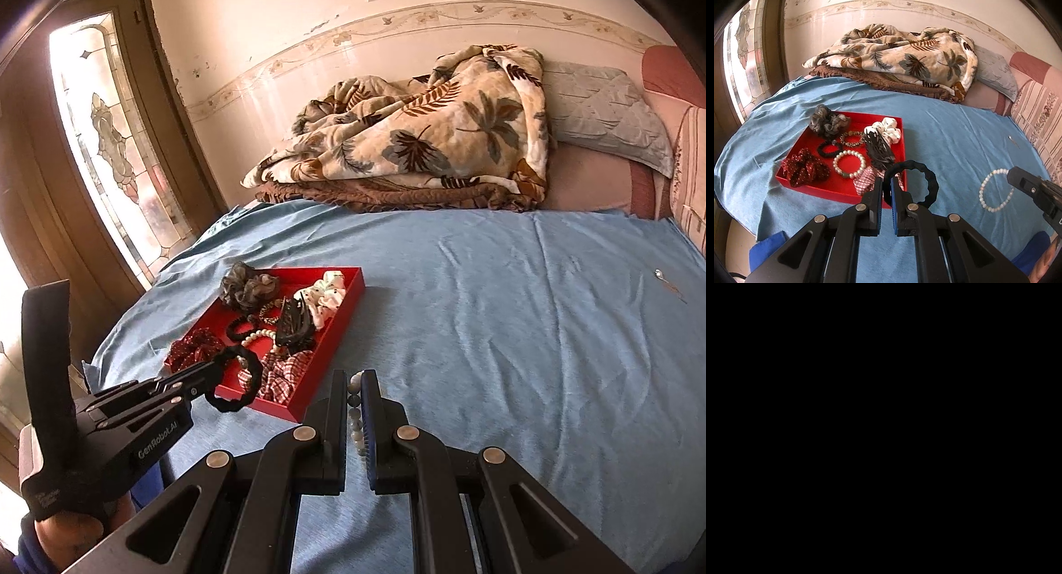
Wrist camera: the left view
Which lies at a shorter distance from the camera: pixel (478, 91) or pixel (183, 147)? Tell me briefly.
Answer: Pretty sure it's pixel (478, 91).
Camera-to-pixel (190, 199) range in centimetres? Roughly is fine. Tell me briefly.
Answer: That's 111 centimetres.
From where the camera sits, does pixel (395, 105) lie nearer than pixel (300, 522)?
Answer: No.
